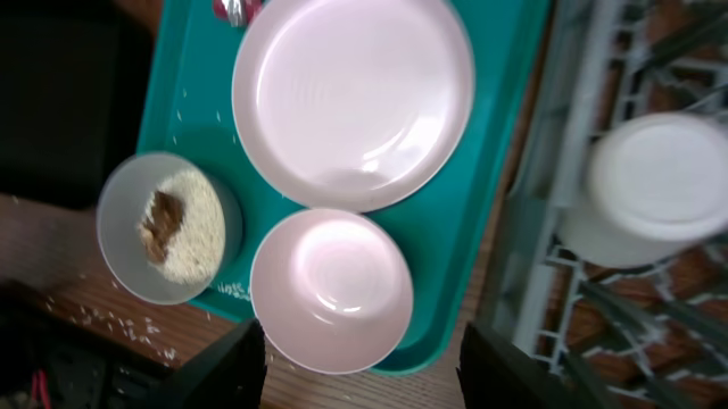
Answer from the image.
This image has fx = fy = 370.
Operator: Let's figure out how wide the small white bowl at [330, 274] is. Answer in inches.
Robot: 4.8 in.
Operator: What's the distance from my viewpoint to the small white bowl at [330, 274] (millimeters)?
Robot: 305 mm.
